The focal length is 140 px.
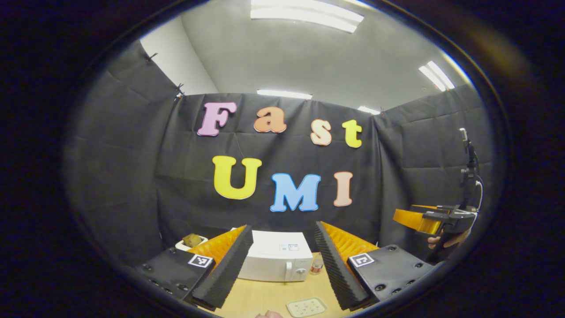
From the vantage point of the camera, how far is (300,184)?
3.611 ft

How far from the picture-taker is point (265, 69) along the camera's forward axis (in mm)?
2289

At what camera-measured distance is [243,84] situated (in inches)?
110.79

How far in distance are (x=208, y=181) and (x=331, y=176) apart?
3.298 ft

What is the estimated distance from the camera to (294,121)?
1220 mm

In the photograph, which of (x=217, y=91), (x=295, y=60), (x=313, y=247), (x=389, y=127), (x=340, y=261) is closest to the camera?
(x=340, y=261)

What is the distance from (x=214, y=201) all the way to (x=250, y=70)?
9.406 feet

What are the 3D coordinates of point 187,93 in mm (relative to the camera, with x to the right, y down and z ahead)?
(-1690, -1373, 1797)

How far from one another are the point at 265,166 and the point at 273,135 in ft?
1.01

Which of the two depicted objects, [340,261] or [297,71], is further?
[297,71]

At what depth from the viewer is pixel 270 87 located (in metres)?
2.90

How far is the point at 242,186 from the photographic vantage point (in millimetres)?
1019

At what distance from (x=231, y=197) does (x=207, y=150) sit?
1.508 ft

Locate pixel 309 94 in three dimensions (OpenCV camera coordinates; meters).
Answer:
(0.643, -1.839, 3.006)

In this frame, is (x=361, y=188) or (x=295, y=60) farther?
(x=295, y=60)

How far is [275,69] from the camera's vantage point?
226.9cm

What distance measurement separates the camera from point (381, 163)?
115.2cm

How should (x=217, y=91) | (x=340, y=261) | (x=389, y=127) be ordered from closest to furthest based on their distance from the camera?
(x=340, y=261)
(x=389, y=127)
(x=217, y=91)

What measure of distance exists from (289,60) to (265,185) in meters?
2.52

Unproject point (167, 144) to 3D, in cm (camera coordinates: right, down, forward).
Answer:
(-97.3, -16.2, 89.2)

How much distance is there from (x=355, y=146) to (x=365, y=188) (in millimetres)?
469

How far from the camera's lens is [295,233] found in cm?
80.1

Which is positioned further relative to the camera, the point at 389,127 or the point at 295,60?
the point at 295,60
